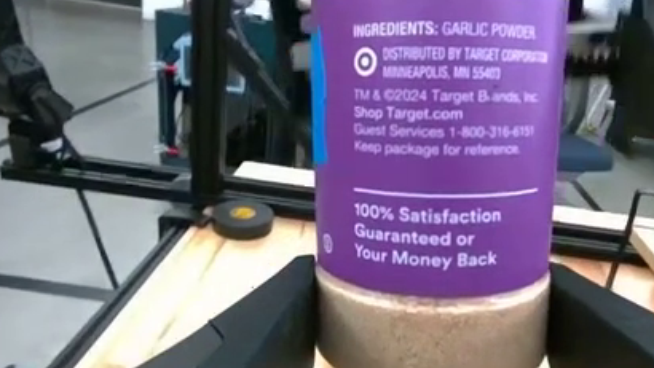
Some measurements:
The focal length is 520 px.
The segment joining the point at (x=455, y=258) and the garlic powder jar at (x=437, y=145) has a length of 2 cm.
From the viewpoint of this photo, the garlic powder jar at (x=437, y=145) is 8 cm away.
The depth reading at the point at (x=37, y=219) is 242 cm.
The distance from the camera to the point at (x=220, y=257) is 62 cm.
